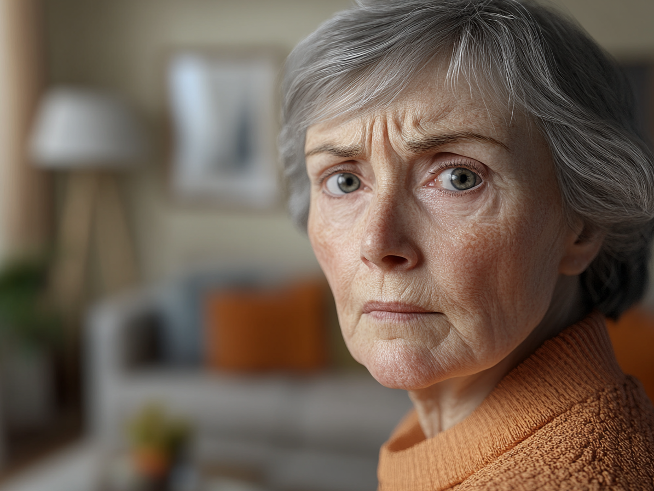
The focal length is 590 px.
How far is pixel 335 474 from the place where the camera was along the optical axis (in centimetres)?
240

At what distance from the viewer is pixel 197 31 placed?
376cm

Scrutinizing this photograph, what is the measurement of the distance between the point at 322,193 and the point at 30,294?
123 inches

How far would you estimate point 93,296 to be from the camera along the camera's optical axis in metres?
4.14

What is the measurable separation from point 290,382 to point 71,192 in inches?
83.7

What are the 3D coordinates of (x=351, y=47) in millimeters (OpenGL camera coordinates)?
(22, 179, -538)

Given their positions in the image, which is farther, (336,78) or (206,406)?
(206,406)

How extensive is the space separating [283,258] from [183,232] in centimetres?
71

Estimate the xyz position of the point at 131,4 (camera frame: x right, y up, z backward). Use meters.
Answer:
(-1.28, 1.57, -3.85)

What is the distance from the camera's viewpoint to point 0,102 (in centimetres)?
344

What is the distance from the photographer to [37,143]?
3374mm

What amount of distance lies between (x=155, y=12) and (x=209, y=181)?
1144 millimetres

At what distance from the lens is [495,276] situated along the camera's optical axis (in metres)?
0.51

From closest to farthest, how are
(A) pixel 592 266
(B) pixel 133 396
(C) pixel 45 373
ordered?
(A) pixel 592 266 < (B) pixel 133 396 < (C) pixel 45 373

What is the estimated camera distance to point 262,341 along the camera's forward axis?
286 cm

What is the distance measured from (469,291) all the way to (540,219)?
9 centimetres

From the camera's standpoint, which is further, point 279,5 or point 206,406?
point 279,5

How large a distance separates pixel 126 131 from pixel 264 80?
2.92 ft

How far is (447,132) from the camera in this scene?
495mm

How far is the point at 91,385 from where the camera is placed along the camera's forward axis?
330 cm

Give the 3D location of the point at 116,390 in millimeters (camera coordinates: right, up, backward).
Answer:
(-1053, -725, -2950)

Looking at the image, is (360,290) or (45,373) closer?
(360,290)

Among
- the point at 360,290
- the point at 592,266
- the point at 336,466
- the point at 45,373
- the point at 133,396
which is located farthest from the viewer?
the point at 45,373
